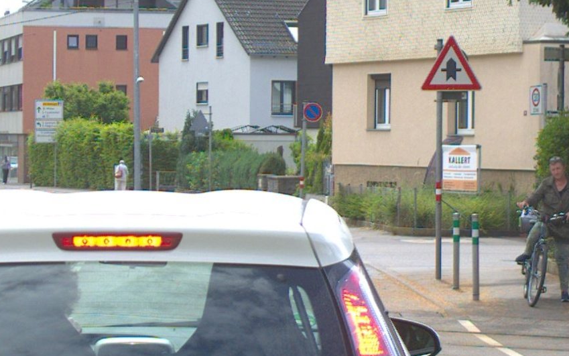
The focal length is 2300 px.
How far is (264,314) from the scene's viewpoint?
5.10 metres

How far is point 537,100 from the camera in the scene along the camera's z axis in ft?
167

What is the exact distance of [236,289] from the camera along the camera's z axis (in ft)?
17.1

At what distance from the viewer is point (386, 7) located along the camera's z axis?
2232 inches

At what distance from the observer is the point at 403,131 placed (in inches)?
2212

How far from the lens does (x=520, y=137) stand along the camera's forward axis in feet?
169

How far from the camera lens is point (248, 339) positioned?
5.03m

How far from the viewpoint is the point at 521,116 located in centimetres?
5148
